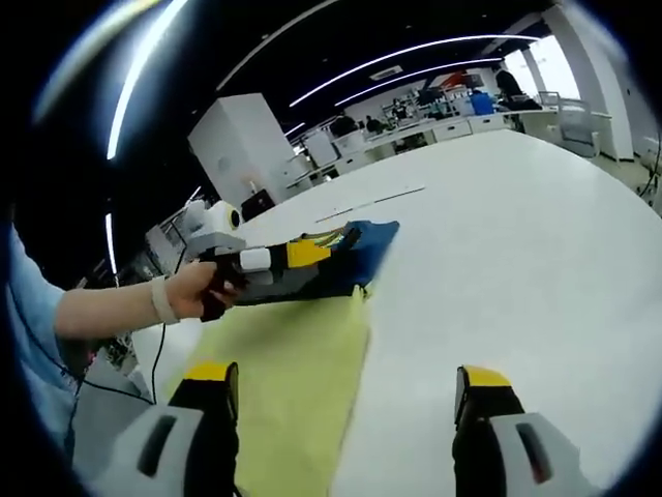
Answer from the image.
Based on this photo, what's the distance between the white table at (518, 238) and the yellow template at (295, 383)? I need it in cm.

about 26.9cm

Using depth, how far is point (398, 418) from point (407, 111)? I need it in cm.

about 577.2cm

how far away is the white table at (518, 238) from the camera in this shot
I need it in cm.

about 18.0cm

Calculate the distance from point (212, 180) to point (328, 243). I need it in cm.

about 315.3cm

Which of point (369, 223) and the yellow template at (295, 383) is the camera farther from?

point (369, 223)

How far is point (407, 111) from where the picture was taken? I need it in cm.

about 418.9cm

